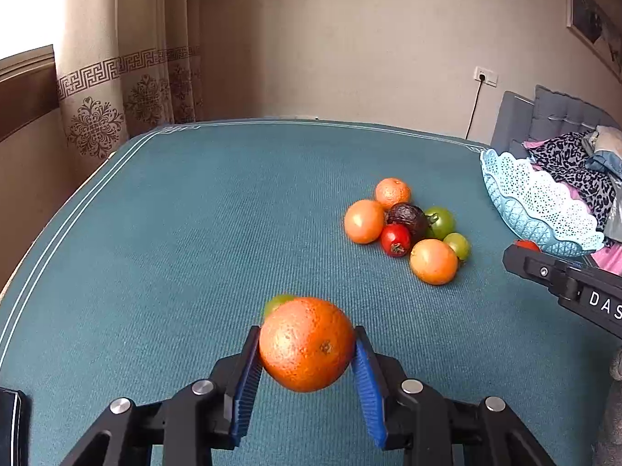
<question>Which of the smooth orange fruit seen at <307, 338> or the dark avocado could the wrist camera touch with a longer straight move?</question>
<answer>The dark avocado</answer>
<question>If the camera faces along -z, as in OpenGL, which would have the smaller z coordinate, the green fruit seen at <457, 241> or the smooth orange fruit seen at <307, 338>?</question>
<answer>The green fruit</answer>
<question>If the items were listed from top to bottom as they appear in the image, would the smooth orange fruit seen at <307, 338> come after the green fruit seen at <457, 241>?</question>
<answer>Yes</answer>
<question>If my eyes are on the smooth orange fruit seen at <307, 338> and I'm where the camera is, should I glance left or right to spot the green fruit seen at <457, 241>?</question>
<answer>Right</answer>
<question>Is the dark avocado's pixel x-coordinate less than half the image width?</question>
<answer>No</answer>
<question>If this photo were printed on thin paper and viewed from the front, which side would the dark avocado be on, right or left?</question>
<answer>Right</answer>
